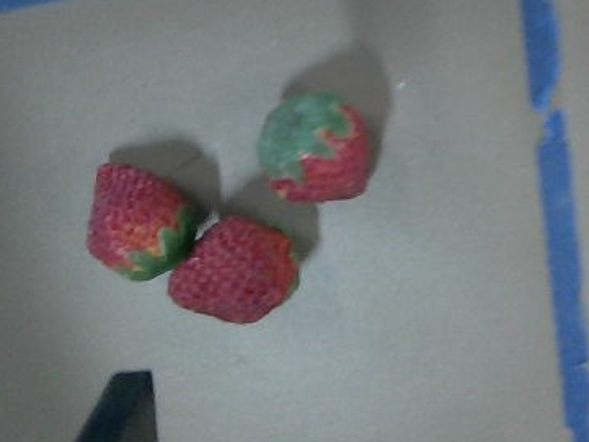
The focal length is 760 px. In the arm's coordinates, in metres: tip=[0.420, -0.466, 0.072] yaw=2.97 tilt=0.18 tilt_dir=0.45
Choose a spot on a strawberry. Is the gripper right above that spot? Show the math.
Strawberry: pixel (240, 273)
Going straight down, the gripper lands at: (402, 246)
Offset right in the image ≈ -0.045 m
Offset up in the image ≈ 0.001 m
Image right, in the arm's axes = (cos(yaw), sin(yaw)) = (cos(2.97), sin(2.97)) = (-0.985, 0.171)
Image up, in the arm's axes = (-sin(yaw), cos(yaw)) = (-0.171, -0.985)
Move = offset right × image right + offset up × image up = -0.045 × (-0.985, 0.171) + 0.001 × (-0.171, -0.985) = (0.044, -0.009) m
Goal = tip + move = (0.420, -0.466) + (0.044, -0.009) = (0.464, -0.475) m
Distance to move = √(0.044² + (-0.009)²) = 0.045 m
Lined up (within 0.02 m)? 0.045 ≥ 0.02, so no
